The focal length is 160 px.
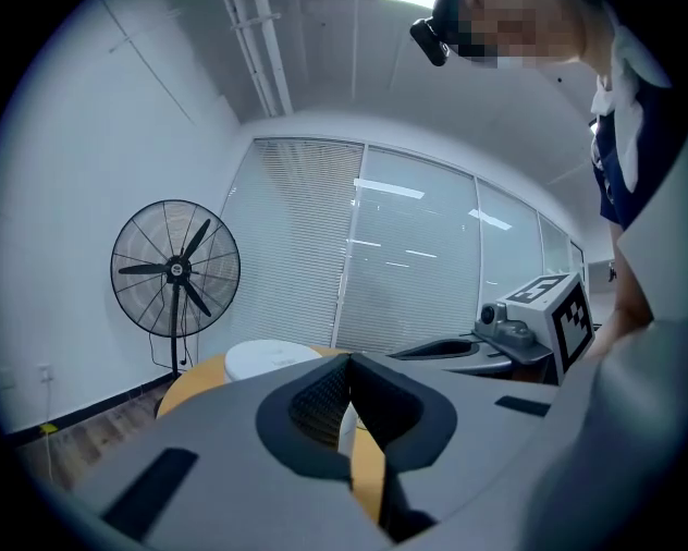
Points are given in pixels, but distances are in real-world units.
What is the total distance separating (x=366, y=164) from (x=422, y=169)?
48.9cm

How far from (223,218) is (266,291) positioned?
27.68 inches

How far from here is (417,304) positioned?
1.05 metres

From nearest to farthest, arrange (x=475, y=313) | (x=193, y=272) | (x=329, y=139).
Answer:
(x=193, y=272) → (x=475, y=313) → (x=329, y=139)

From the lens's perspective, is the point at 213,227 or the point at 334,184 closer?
the point at 213,227

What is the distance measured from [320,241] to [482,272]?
128.4 cm

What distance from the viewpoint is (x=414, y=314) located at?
1.04 m

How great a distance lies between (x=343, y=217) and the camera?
1.10 metres

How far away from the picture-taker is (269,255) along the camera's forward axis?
42.10 inches

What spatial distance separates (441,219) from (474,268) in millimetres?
464

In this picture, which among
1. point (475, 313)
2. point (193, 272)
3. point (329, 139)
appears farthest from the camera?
point (329, 139)

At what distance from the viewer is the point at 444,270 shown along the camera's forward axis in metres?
1.08

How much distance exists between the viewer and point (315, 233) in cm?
109.0

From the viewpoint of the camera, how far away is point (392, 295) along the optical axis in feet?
3.46

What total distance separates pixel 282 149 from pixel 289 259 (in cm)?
99.9

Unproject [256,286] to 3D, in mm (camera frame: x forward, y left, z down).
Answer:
(1046, 598, 79)

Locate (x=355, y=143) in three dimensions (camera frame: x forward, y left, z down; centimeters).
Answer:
(117.1, -9.5, -112.7)

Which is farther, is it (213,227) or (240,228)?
(240,228)

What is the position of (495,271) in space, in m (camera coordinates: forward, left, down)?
(1.086, -1.274, -0.031)

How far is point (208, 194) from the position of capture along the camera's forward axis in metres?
1.07

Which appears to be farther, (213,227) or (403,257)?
(403,257)

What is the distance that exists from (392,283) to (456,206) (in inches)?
34.38

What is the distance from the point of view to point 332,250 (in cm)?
107.9
